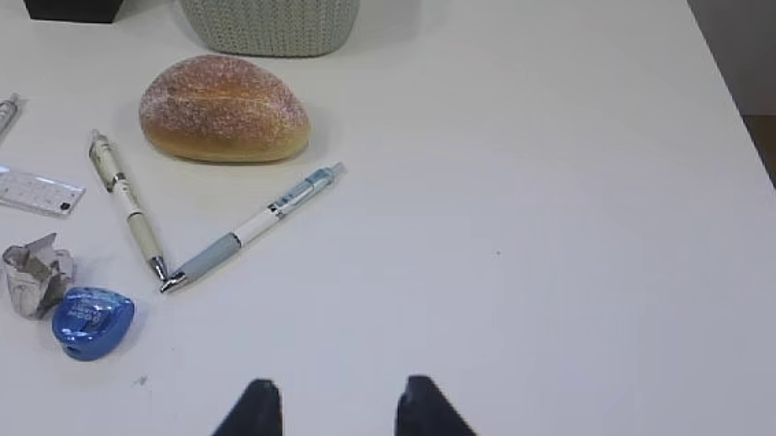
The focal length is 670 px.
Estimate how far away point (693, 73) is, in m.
0.536
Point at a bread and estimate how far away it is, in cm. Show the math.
Pixel: (215, 107)
Edges: (140, 108), (302, 108)
Apparent size = 302 - 140 = 162 px
True size ~ 10.7 cm
Distance from the camera = focal length * true size / apparent size = 670 * 10.7 / 162 = 44.3 cm
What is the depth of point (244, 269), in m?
0.410
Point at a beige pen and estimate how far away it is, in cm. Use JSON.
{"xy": [102, 155], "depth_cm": 46.0}
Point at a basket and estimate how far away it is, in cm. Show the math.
Pixel: (254, 4)
Edges: (181, 4), (358, 4)
Apparent size = 358 - 181 = 177 px
True size ~ 13.5 cm
Distance from the camera = focal length * true size / apparent size = 670 * 13.5 / 177 = 51.1 cm
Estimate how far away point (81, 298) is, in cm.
37.3
